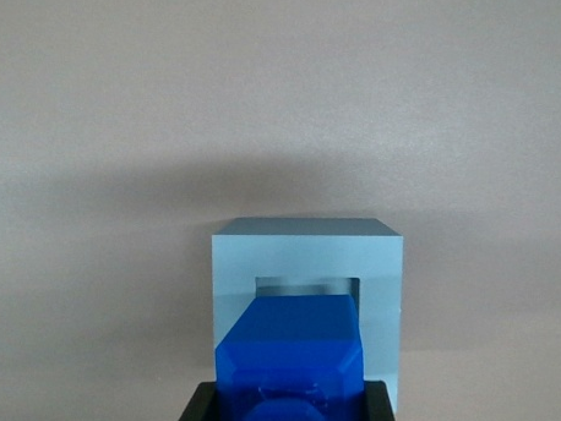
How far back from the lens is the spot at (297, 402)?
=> 13.0 centimetres
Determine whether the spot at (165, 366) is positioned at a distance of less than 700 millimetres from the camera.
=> yes
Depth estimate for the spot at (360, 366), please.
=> 13.8 centimetres
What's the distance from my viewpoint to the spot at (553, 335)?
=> 29.9 centimetres
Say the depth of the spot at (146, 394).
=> 31.2 centimetres
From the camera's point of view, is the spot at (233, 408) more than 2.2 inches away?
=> yes
